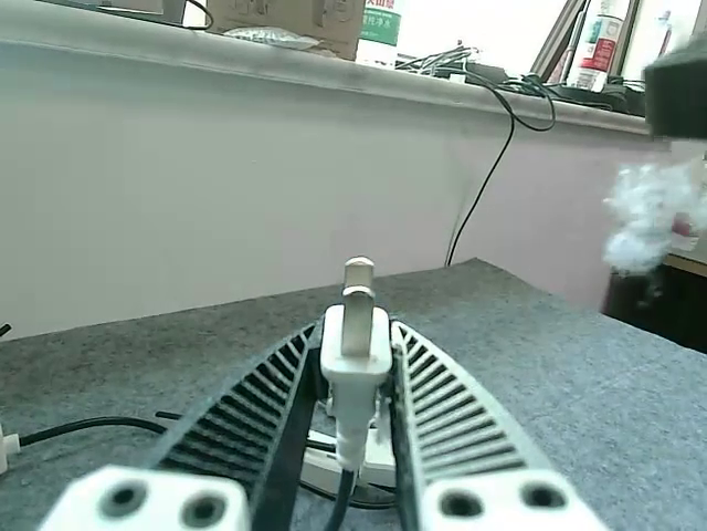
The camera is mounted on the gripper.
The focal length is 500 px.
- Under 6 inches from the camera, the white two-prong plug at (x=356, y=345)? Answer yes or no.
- yes
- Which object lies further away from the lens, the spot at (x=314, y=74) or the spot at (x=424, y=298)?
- the spot at (x=424, y=298)
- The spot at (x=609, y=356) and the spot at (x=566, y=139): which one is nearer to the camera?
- the spot at (x=609, y=356)
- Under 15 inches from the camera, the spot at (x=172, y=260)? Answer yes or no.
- no
